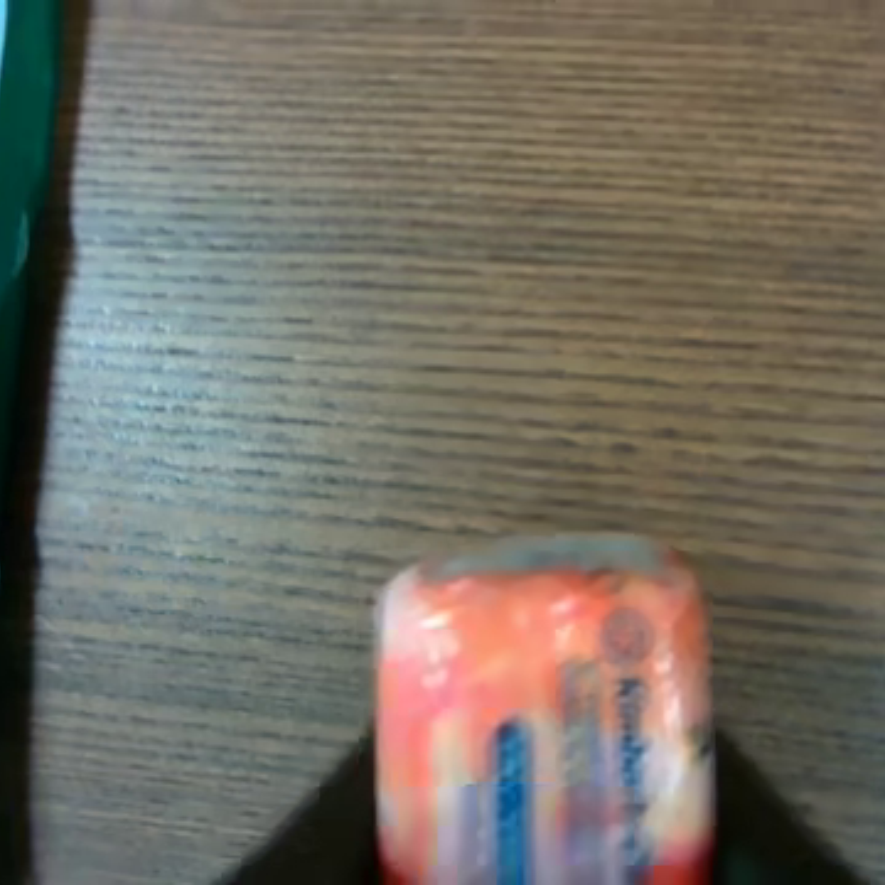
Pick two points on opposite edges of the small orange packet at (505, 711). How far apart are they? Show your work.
Physical span ≈ 2.8 cm
Opposite edges: (374, 711), (711, 711)
Span in the image = 711 − 374 = 337 px
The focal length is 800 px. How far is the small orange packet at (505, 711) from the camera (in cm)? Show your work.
Distance = focal length × physical span / span in the image = 800 × 2.8 / 337 = 6.6 cm
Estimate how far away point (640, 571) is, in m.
0.06
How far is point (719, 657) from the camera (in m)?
0.11
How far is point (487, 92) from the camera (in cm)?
11.8
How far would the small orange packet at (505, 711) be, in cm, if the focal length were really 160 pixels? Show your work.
Distance = focal length × physical span / span in the image = 160 × 2.8 / 337 = 1.3 cm
